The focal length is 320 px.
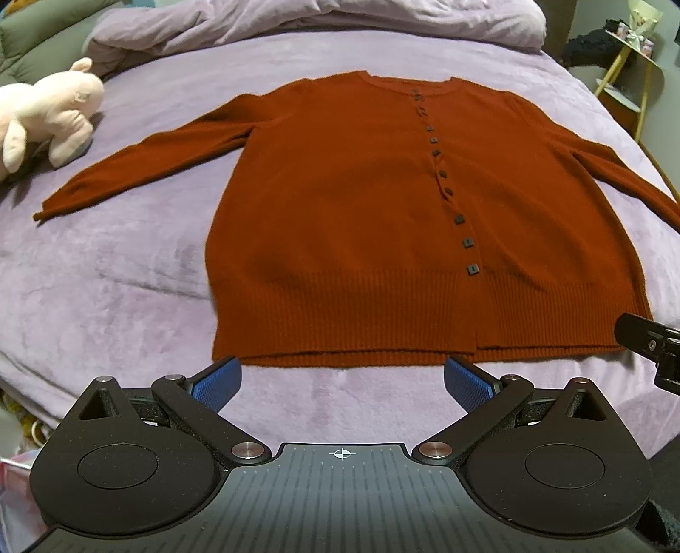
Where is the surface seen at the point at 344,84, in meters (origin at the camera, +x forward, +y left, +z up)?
(0.463, -0.004, 0.332)

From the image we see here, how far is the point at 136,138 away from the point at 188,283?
0.367m

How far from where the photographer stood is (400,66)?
53.5 centimetres

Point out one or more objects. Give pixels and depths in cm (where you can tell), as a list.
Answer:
- rust-red buttoned cardigan [340, 221]: 30.0 cm
- pink plush toy [46, 115]

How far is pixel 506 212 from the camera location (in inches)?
11.98

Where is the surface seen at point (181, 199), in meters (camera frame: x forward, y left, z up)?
(0.333, 0.189, 0.097)

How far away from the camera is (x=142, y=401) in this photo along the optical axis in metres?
0.079

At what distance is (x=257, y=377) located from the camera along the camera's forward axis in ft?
0.764

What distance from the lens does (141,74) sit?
2.134ft

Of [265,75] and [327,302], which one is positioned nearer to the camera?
[327,302]

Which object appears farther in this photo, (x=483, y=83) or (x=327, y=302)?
(x=483, y=83)

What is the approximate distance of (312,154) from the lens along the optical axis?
35.6cm

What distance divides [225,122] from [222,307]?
0.316m

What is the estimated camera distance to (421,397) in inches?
8.79

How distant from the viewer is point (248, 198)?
322 mm

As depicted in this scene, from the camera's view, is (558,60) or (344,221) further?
(558,60)

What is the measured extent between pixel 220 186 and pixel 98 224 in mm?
178

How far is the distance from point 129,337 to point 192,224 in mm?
135
